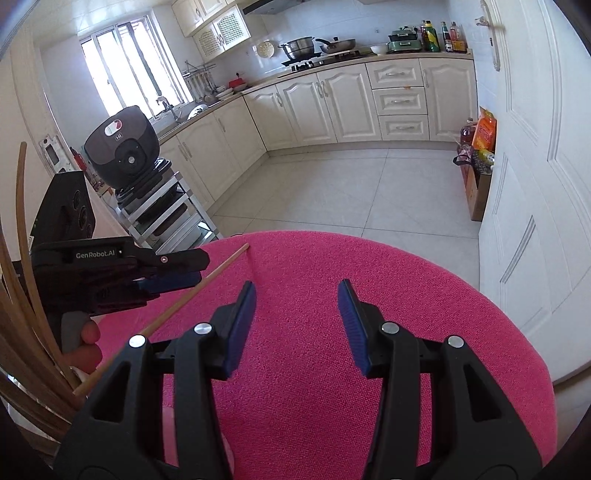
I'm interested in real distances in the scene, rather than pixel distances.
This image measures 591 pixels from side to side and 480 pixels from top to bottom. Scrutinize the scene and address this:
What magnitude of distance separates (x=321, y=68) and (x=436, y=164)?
1154 mm

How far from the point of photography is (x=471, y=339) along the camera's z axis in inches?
4.15

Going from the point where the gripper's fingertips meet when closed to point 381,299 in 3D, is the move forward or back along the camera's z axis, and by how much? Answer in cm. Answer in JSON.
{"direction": "forward", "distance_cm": 2.7}

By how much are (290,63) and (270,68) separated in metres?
0.527

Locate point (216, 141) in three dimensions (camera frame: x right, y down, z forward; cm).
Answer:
(-70.5, -74.5, 180.6)

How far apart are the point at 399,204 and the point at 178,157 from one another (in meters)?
1.581

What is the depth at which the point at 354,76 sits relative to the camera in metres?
1.434

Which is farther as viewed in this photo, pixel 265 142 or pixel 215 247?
pixel 265 142

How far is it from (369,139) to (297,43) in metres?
1.109

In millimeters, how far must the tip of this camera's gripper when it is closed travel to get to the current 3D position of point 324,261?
77

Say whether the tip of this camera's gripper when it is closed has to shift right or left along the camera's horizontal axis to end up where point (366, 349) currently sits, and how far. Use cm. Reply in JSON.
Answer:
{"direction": "right", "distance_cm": 2.3}

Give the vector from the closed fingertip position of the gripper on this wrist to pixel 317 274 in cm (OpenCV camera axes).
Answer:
(1.6, 0.4, 6.6)

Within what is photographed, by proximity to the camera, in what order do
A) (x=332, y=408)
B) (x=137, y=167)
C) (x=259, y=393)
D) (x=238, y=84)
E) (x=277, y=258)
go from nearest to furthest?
(x=332, y=408), (x=259, y=393), (x=277, y=258), (x=137, y=167), (x=238, y=84)

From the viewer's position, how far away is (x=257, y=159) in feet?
7.472

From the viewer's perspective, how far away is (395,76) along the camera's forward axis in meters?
1.281

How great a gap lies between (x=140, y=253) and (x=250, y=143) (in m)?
2.246

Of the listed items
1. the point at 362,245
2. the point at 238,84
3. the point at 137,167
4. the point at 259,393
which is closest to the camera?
the point at 259,393

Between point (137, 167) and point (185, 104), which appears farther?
point (185, 104)

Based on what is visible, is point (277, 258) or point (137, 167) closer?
point (277, 258)

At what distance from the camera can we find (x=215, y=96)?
2.255 m

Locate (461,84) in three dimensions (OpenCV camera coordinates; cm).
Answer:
(114.9, -100.1, 104.5)

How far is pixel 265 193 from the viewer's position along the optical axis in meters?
1.861

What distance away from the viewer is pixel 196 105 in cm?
210.2

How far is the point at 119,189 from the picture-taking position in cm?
70.1

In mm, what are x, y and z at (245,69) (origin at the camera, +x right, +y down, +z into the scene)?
(-620, -1899, 2226)

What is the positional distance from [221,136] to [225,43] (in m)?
1.208

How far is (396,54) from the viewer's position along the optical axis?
1163mm
